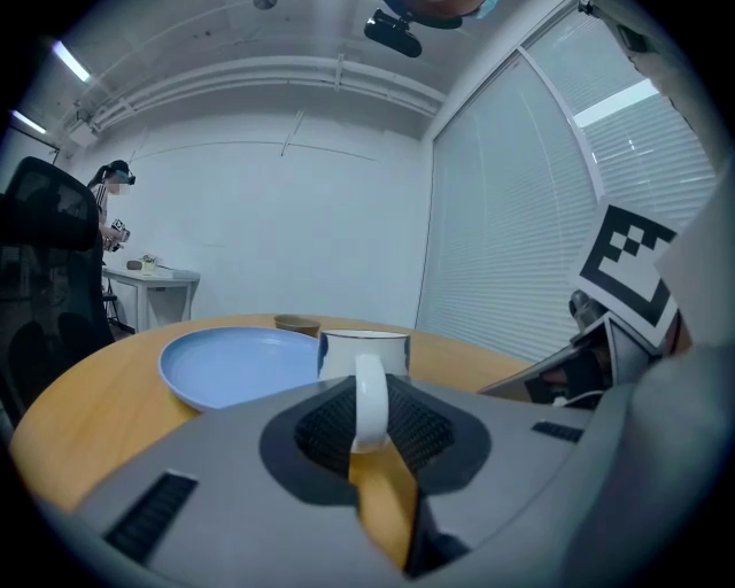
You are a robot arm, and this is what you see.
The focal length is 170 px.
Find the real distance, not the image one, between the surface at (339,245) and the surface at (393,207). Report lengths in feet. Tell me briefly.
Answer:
Roughly 2.1 feet.
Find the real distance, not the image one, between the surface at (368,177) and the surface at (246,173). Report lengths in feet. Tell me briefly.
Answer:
Roughly 3.6 feet.
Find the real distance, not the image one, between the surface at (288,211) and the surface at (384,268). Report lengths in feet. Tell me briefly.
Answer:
Roughly 3.1 feet.
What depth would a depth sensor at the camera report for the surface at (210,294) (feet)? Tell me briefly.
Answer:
Roughly 3.7 feet from the viewpoint.
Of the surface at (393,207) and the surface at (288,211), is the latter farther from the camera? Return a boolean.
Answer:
false
